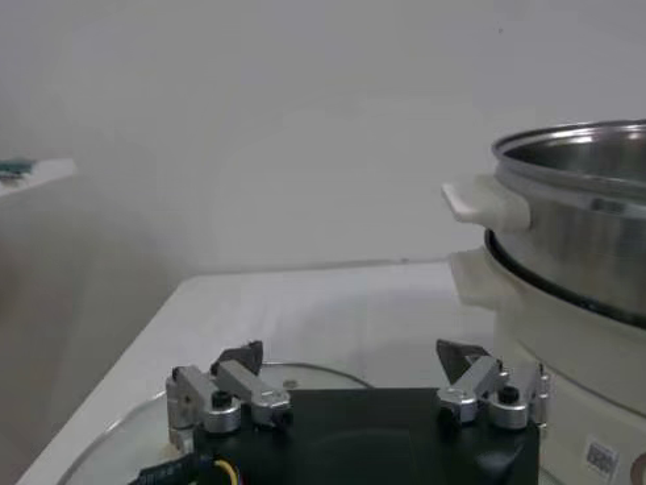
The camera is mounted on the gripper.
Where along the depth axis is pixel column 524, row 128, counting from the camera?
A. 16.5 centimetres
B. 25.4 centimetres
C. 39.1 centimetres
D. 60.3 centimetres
D.
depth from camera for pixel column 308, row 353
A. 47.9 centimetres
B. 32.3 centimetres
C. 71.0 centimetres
A.
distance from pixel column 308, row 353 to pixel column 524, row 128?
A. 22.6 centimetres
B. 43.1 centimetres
B.
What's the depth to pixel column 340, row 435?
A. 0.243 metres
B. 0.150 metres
B.
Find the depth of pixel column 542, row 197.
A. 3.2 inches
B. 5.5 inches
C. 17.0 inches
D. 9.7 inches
D.
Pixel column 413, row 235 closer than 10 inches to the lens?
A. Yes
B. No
B.
